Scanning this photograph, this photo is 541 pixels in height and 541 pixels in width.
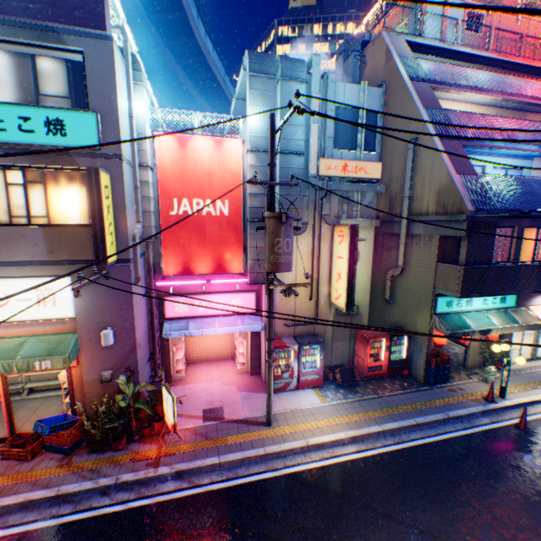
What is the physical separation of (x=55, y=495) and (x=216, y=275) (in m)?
7.80

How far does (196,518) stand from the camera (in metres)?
6.59

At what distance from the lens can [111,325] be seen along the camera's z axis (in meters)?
8.39

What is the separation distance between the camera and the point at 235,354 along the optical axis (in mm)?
14141

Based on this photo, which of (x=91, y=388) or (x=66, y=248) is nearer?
(x=66, y=248)

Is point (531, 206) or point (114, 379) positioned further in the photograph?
point (531, 206)

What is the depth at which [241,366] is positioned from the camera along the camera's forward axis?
1313 cm

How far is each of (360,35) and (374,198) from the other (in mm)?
10372

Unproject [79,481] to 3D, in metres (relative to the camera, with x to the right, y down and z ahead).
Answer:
(-5.16, 5.69, 7.29)

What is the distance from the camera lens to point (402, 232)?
491 inches

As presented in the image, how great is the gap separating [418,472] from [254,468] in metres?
4.80

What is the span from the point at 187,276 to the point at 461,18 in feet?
68.7

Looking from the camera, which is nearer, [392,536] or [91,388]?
[392,536]

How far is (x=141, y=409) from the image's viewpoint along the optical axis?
9.05 meters

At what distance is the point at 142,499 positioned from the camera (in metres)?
7.05

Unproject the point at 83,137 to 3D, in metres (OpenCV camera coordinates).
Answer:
(-5.10, -3.62, 7.36)

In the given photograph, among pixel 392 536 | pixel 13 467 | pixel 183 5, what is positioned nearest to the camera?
pixel 392 536

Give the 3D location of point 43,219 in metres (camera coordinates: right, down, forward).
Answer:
(-6.74, -1.52, 8.03)

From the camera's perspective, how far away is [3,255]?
7430 millimetres

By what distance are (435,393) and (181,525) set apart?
10.3 meters

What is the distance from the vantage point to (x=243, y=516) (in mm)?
6664

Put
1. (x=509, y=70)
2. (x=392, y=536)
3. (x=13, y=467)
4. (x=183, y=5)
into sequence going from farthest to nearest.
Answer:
(x=183, y=5), (x=509, y=70), (x=13, y=467), (x=392, y=536)

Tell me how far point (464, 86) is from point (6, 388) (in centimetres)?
2258
